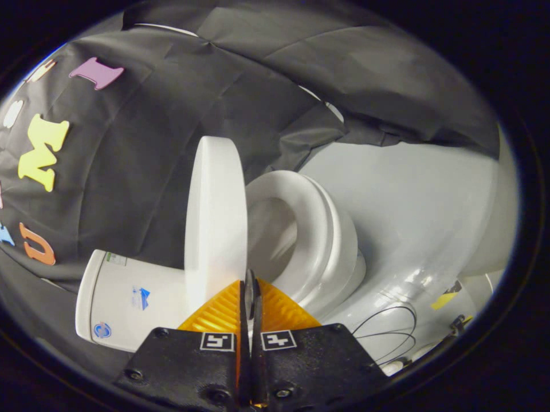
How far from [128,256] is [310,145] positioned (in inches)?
50.77

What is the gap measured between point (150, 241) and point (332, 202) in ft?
3.309

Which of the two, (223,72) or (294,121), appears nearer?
(223,72)

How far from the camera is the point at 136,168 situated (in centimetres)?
65.9

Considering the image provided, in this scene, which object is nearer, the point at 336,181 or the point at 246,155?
the point at 336,181

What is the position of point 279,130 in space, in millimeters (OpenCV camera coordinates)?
(36, -473, 938)

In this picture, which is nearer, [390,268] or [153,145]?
[390,268]

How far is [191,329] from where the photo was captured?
2.66 inches

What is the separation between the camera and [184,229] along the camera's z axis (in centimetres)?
96.4

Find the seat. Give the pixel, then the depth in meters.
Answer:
(317, 229), 0.252 meters

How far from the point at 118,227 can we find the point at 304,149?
3.701 ft

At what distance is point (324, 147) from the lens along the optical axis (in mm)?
963

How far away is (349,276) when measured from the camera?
27.7 cm

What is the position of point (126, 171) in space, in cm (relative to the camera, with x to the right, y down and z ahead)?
(-67.4, -19.2, 63.1)

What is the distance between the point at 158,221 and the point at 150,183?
0.818 feet

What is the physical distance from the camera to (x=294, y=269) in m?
0.247

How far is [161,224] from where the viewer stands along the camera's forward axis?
0.862 m

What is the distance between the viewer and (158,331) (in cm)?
5.3

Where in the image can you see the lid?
[215, 220]
